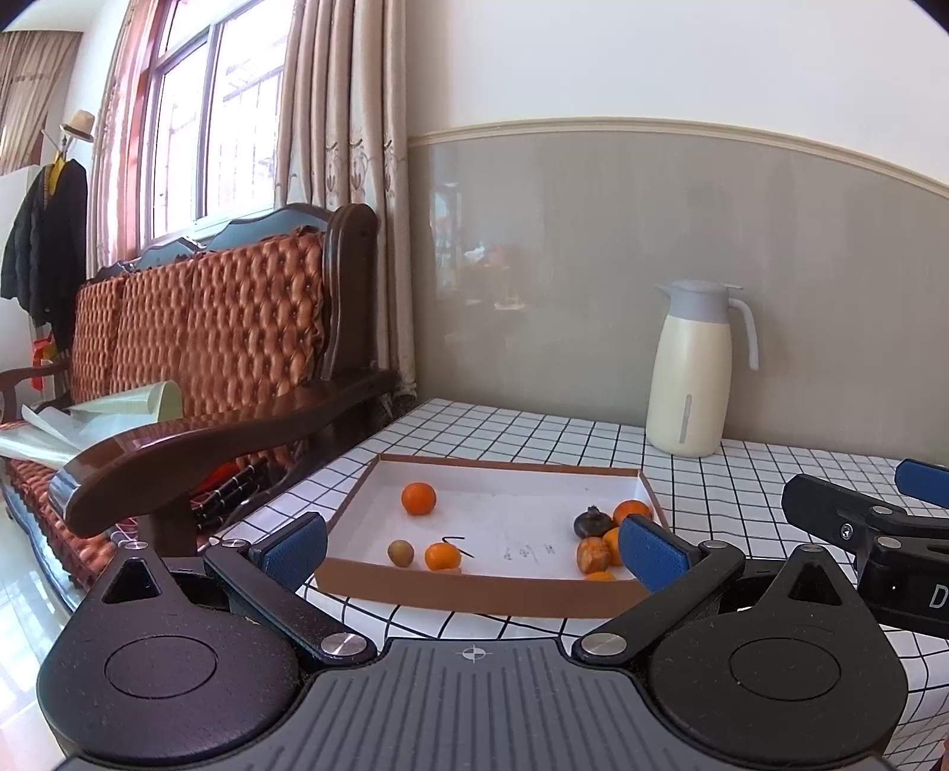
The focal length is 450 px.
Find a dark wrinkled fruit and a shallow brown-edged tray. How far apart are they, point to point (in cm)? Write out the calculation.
Dark wrinkled fruit: pixel (591, 522), depth ≈ 44.6 cm
Shallow brown-edged tray: pixel (474, 586), depth ≈ 34.3 cm
Offset across the image ≈ 12.6 cm
Depth offset = 44.6 - 34.3 = 10.3 cm
Distance = √(offset across the image² + depth offset²) = √(12.6² + 10.3²) = 16.3 cm
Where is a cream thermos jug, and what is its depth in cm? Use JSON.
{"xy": [691, 368], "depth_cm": 60.8}
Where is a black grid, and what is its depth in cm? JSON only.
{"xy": [741, 474], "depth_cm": 58.6}
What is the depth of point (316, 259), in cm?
77.2
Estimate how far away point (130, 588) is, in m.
0.069
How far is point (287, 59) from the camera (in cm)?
72.8
